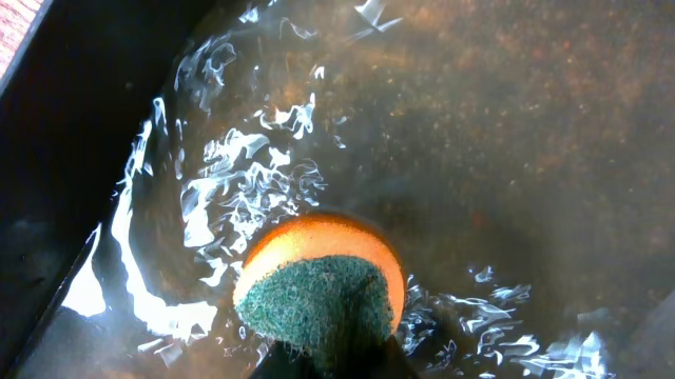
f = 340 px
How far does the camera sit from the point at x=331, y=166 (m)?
0.095 m

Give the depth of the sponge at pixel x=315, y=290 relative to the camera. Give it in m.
0.080 m

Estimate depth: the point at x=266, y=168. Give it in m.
0.095 m

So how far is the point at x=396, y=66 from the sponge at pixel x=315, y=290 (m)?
0.062 m

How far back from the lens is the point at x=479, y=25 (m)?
0.092 m

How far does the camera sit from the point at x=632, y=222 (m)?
0.096 m

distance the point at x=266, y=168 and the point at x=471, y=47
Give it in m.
0.065 m

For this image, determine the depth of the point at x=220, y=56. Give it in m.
0.092 m

